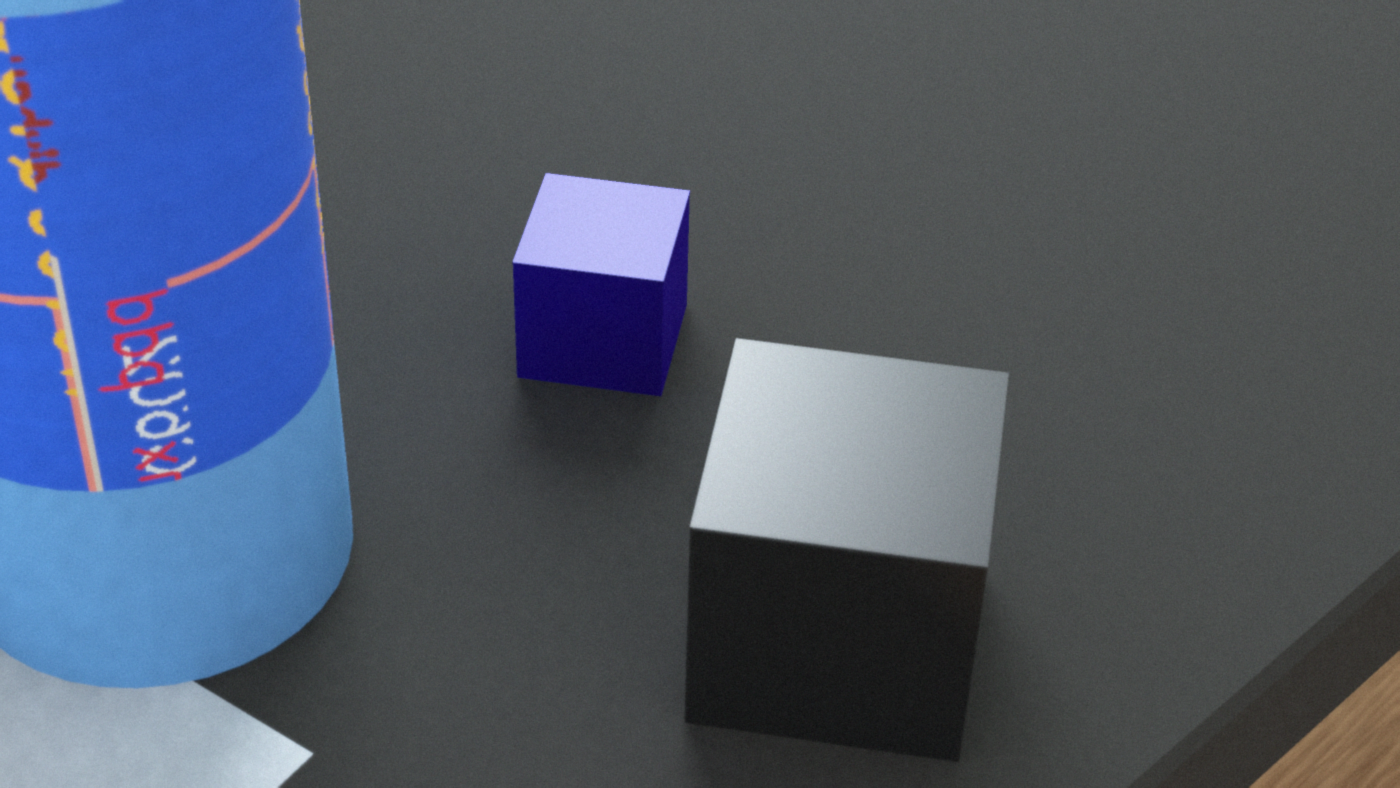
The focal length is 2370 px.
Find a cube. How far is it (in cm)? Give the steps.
Pixel: (843, 548)
Edges: (813, 740), (864, 355)
Span in the image = √((864 − 813)² + (740 − 355)²) = 388 px
Real span ≈ 5.6 cm
Distance = focal length × real span ÷ span in the image = 2370 × 5.6 ÷ 388 = 34.2 cm
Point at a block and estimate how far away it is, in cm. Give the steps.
Pixel: (601, 284)
Edges: (587, 386), (612, 181)
Span in the image = √((612 − 587)² + (386 − 181)²) = 207 px
Real span ≈ 3.5 cm
Distance = focal length × real span ÷ span in the image = 2370 × 3.5 ÷ 207 = 40.1 cm
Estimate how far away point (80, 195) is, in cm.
28.9
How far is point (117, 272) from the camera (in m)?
0.298
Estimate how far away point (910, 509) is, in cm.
32.2
